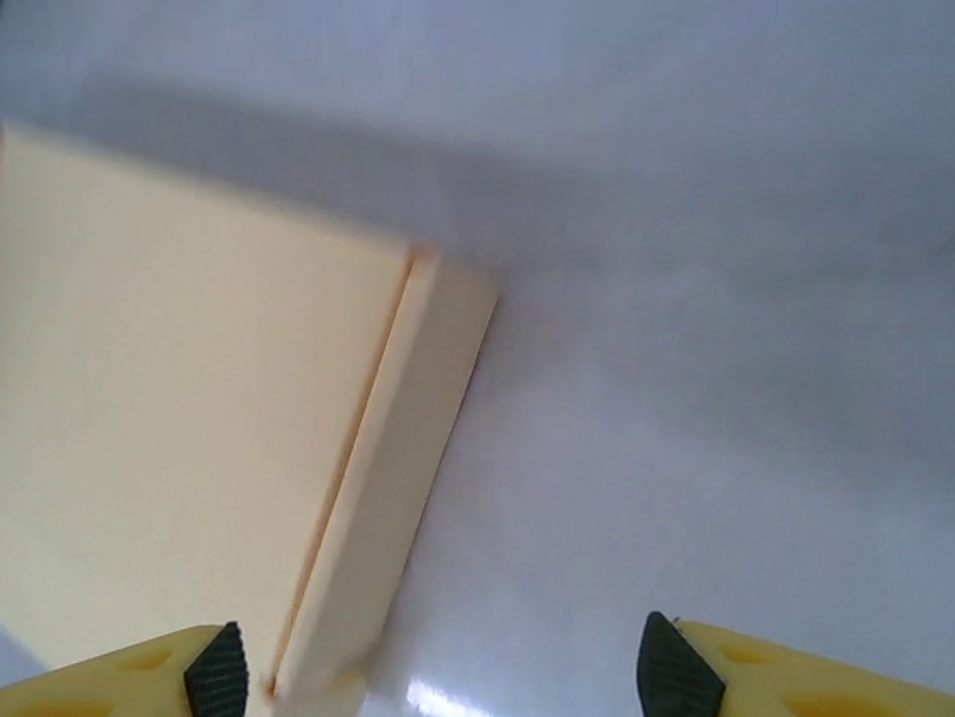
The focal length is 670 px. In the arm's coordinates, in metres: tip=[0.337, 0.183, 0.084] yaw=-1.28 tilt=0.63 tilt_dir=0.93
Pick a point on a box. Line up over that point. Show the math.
Box: pixel (205, 381)
Spot straight below the gripper: (565, 560)
Gap right in the picture ~ -0.073 m
Gap up in the picture ~ 0.045 m
Picture right, in the arm's axes = (cos(yaw), sin(yaw)) = (cos(-1.28), sin(-1.28)) = (0.287, -0.958)
Picture up, in the arm's axes = (-sin(yaw), cos(yaw)) = (0.958, 0.287)
Move = gap right * picture right + gap up * picture up = -0.073 * (0.287, -0.958) + 0.045 * (0.958, 0.287) = (0.022, 0.083) m
New position = tip + move = (0.337, 0.183) + (0.022, 0.083) = (0.359, 0.266) m
Distance to move = sqrt(0.022**2 + 0.083**2) = 0.086 m
Lined up already (within 0.02 m)? 0.086 >= 0.02, so no
